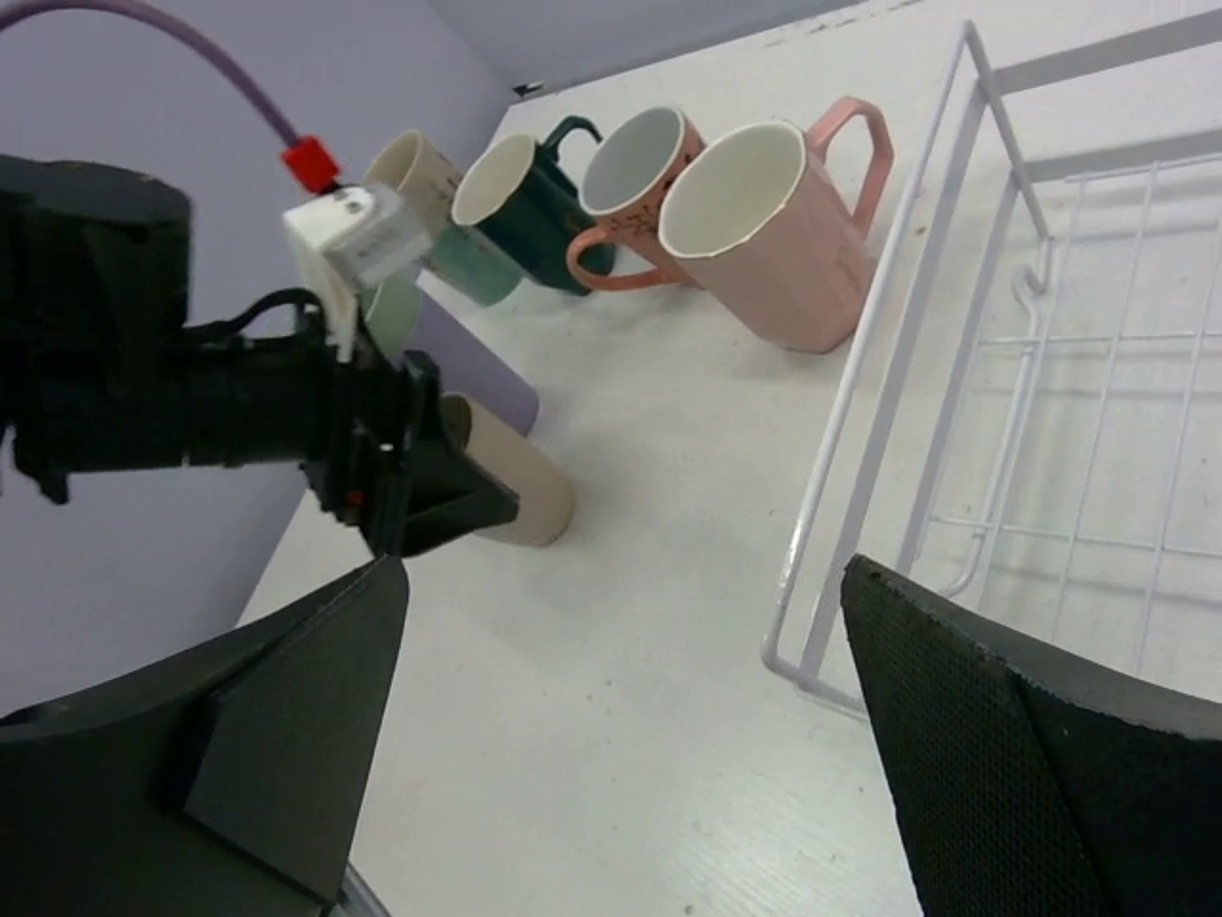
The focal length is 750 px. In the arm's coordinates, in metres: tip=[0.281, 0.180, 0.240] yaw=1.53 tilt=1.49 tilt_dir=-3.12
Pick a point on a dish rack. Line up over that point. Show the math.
Dish rack: pixel (1062, 516)
Where the gripper would land: (976, 762)
Offset right in the image ≈ 0.060 m
Offset up in the image ≈ 0.092 m
Image right, in the arm's axes = (cos(yaw), sin(yaw)) = (cos(1.53), sin(1.53)) = (0.041, 0.999)
Image up, in the arm's axes = (-sin(yaw), cos(yaw)) = (-0.999, 0.041)
Move = offset right * image right + offset up * image up = 0.060 * (0.041, 0.999) + 0.092 * (-0.999, 0.041) = (-0.089, 0.064) m
Target = tip + move = (0.281, 0.180) + (-0.089, 0.064) = (0.192, 0.244) m
Distance to move = sqrt((-0.089)^2 + 0.064^2) = 0.110 m
Already lined up (within 0.02 m)? 0.110 >= 0.02, so no
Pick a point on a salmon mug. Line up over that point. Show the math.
Salmon mug: pixel (722, 220)
Where the gripper would land: (976, 762)
Offset right in the image ≈ -0.037 m
Offset up in the image ≈ 0.269 m
Image right, in the arm's axes = (cos(yaw), sin(yaw)) = (cos(1.53), sin(1.53)) = (0.041, 0.999)
Image up, in the arm's axes = (-sin(yaw), cos(yaw)) = (-0.999, 0.041)
Move = offset right * image right + offset up * image up = -0.037 * (0.041, 0.999) + 0.269 * (-0.999, 0.041) = (-0.270, -0.026) m
Target = tip + move = (0.281, 0.180) + (-0.270, -0.026) = (0.011, 0.154) m
Distance to move = sqrt((-0.270)^2 + (-0.026)^2) = 0.271 m
Already lined up (within 0.02 m)? 0.271 >= 0.02, so no
